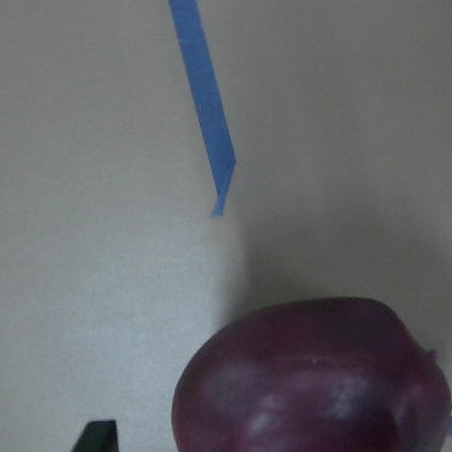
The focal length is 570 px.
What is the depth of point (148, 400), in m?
0.229
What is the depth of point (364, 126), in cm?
20.2
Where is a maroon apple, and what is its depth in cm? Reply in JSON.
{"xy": [311, 408], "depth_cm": 16.6}
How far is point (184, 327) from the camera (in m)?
0.222
